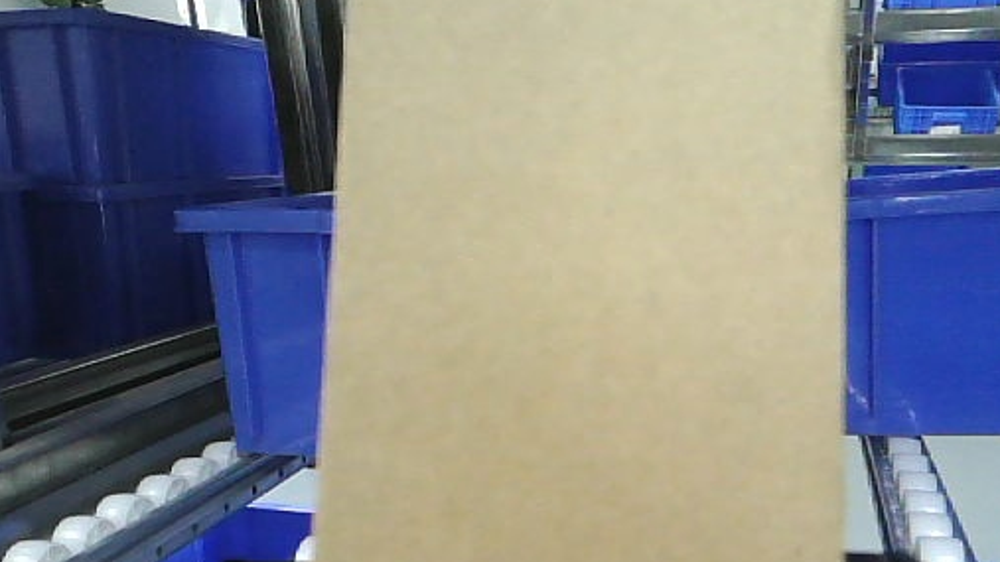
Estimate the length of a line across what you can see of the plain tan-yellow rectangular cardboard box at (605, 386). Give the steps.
Physical size: about 4.4 cm
Edge pixels: (328, 386), (841, 386)
Apparent size = 841 - 328 = 513 px
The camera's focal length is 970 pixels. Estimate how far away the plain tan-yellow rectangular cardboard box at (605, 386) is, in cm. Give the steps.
Distance = focal length * physical size / apparent size = 970 * 4.4 / 513 = 8.3 cm
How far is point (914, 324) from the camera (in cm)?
66.3
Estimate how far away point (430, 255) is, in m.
0.08
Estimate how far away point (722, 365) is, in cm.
8.2
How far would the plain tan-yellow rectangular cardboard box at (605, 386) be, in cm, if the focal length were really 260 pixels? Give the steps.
Distance = focal length * physical size / apparent size = 260 * 4.4 / 513 = 2.2 cm
